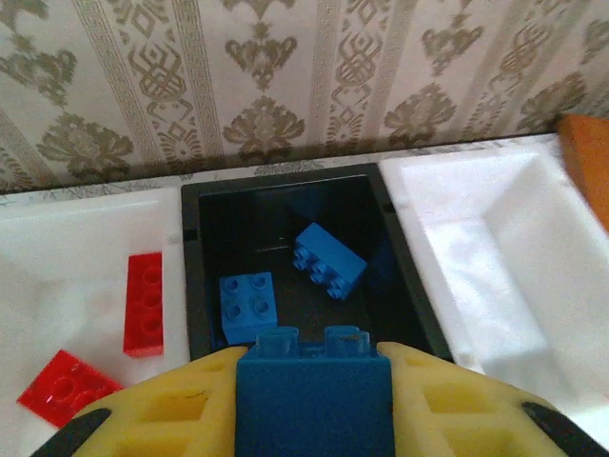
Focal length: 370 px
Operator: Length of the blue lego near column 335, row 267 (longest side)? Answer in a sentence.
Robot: It comes to about 1.9 inches.
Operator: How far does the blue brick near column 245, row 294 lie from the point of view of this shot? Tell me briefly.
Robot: Depth: 8.7 inches.
